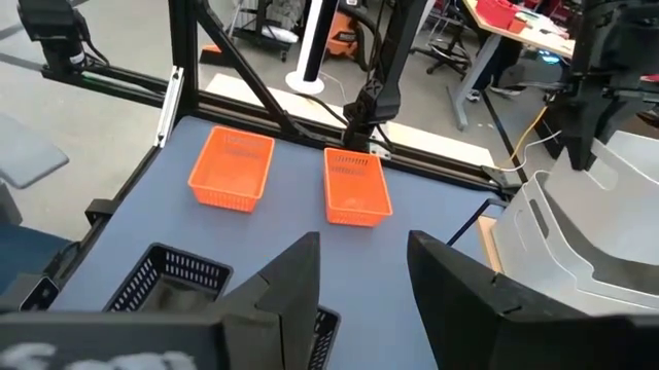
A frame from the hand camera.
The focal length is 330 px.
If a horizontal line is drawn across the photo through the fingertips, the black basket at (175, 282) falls below it.
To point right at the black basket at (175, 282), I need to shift 228 mm left and 231 mm down.
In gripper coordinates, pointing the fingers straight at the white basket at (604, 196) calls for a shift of 250 mm right and 64 mm down.
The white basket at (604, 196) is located 323 mm from the end effector's fingertips.
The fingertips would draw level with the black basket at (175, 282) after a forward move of 288 mm.
